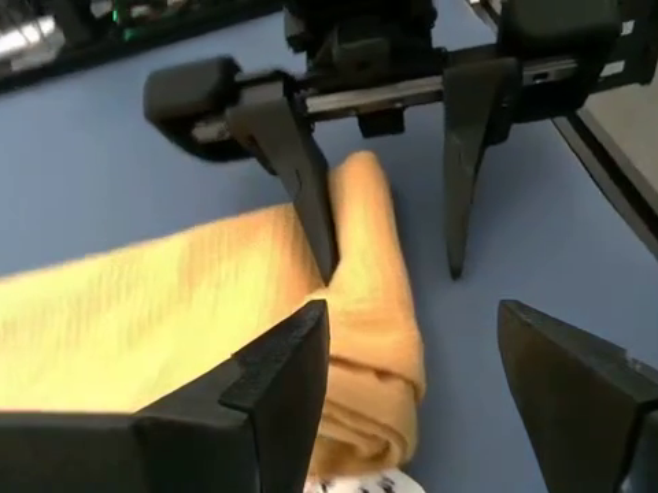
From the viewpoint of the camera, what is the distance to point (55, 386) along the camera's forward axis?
19.8 centimetres

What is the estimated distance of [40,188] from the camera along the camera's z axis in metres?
0.33

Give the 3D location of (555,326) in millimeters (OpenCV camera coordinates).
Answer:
(45, 16, 84)

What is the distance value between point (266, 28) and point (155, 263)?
0.29 meters

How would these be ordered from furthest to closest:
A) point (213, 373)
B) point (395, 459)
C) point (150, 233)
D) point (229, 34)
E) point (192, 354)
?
point (229, 34) > point (150, 233) > point (192, 354) > point (395, 459) > point (213, 373)

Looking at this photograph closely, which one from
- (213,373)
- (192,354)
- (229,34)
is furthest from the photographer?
(229,34)

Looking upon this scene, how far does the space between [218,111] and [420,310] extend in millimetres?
128

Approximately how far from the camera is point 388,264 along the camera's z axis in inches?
6.59

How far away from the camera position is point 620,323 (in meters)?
0.14

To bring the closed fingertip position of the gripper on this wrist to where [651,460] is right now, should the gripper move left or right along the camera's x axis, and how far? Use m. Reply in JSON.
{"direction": "right", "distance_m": 0.020}

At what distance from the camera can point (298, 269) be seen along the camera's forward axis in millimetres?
196

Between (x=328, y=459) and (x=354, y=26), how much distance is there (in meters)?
0.17

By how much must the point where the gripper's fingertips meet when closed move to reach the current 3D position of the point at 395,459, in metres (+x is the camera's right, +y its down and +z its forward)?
(-0.001, 0.044, 0.023)

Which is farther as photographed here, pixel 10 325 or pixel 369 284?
pixel 10 325

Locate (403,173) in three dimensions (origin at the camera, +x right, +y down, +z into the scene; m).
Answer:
(0.039, -0.037, 0.225)

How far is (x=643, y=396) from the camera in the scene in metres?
0.06

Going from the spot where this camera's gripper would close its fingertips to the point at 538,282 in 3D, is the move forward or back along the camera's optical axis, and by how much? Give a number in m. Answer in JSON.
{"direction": "forward", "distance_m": 0.050}

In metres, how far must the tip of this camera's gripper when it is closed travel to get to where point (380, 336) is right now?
0.04

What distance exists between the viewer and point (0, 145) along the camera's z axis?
40.4cm

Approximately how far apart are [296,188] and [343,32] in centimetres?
7.0

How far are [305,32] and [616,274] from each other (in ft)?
0.54

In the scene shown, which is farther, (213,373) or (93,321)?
(93,321)

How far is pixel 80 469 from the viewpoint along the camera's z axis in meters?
0.04

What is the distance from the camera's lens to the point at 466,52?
0.18 m

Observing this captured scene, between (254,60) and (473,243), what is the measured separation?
0.907 feet

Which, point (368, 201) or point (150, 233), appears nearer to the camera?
point (368, 201)

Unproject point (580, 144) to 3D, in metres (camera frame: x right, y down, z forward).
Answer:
(0.121, -0.049, 0.201)
